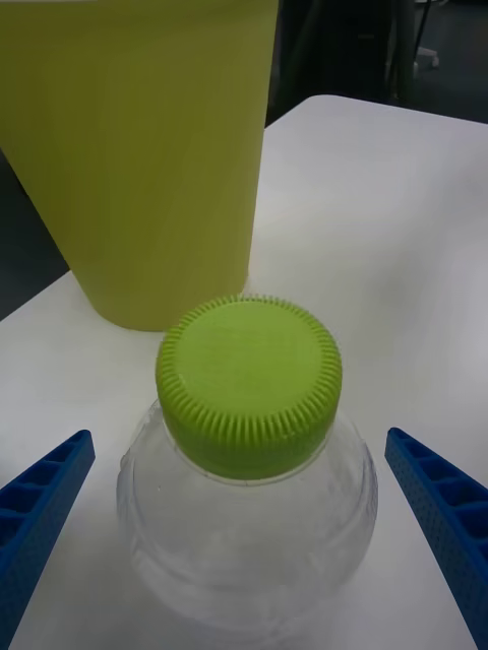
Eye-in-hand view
**From the green bin at pixel (142,152), how far is the spot at pixel (421,569), in inches? Answer in a sentence.**
The real-world distance between the green bin at pixel (142,152) and the spot at pixel (421,569) is approximately 10.9 inches.

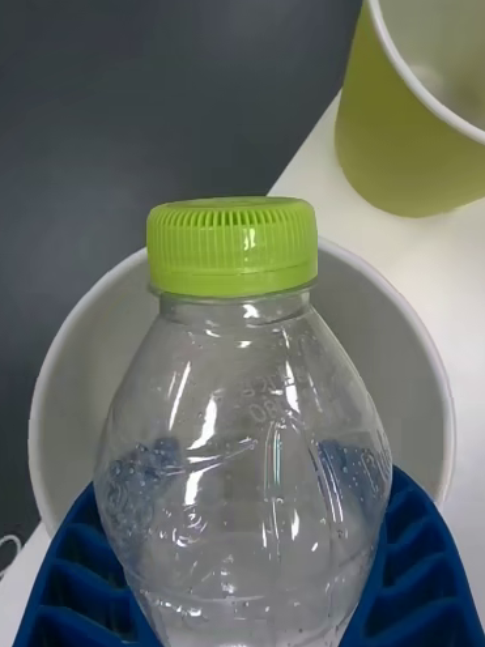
**From the spot at pixel (464,549), how far is the spot at pixel (341,166), in inches? Answer in a sentence.**
The real-world distance between the spot at pixel (464,549) and the spot at pixel (341,166) is approximately 14.8 inches.

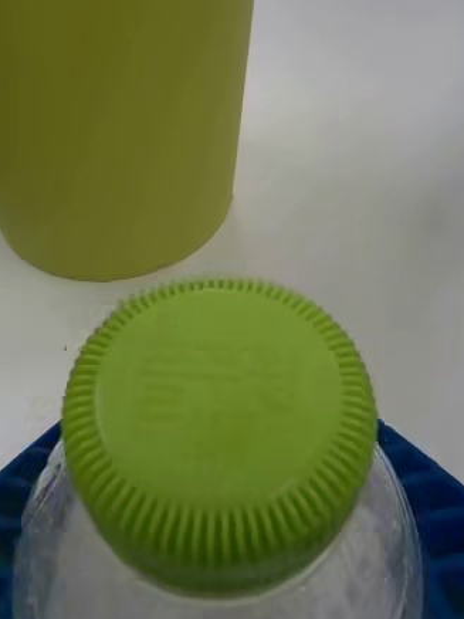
**From the green bin at pixel (83,20), how far is the spot at pixel (51,110), in inches? Answer in a sentence.**
The real-world distance between the green bin at pixel (83,20) and the spot at pixel (51,110) is approximately 1.7 inches.

